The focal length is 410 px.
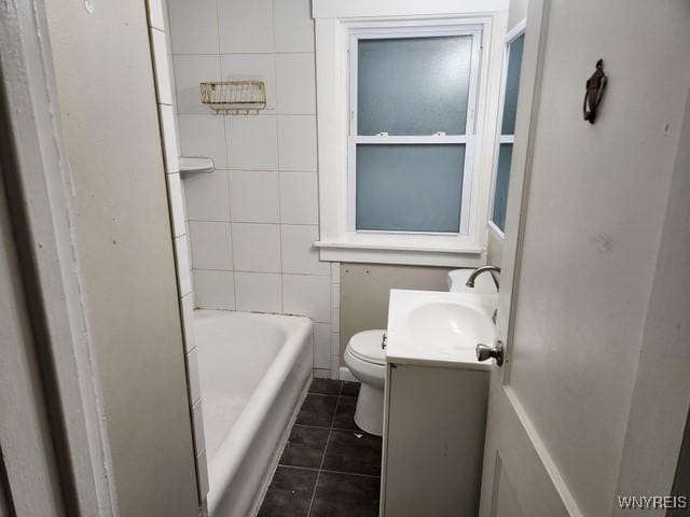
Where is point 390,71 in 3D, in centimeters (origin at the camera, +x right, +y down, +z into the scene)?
(24, -97, 214)

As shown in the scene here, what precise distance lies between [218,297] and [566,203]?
86.7 inches

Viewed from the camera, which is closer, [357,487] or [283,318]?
[357,487]

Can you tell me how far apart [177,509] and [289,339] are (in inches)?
50.6

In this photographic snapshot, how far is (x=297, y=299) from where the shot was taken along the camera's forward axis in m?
2.45

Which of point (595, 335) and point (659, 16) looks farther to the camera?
point (595, 335)

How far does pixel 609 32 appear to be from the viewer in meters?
0.56

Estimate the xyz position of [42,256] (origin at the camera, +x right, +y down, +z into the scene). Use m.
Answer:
(-0.27, 0.00, 0.37)

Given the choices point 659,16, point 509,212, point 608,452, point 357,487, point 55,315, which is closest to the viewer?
point 55,315

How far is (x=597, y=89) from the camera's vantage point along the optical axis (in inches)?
22.8

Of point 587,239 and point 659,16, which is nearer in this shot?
point 659,16

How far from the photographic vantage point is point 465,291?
1868 mm

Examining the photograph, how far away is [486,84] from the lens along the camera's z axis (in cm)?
200

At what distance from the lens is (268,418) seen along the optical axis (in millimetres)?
1739

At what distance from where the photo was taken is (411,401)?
4.18 feet

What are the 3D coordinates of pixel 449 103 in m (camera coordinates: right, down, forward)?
(0.54, -0.80, 2.13)

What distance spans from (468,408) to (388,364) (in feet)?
0.89

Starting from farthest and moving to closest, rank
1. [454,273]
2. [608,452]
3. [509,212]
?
1. [454,273]
2. [509,212]
3. [608,452]

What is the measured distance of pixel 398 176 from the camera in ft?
7.47

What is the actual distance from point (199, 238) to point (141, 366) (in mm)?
1757

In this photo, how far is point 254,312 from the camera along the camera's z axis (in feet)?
8.25

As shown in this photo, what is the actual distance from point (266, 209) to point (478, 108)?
4.03 ft

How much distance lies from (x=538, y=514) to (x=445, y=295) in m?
1.01
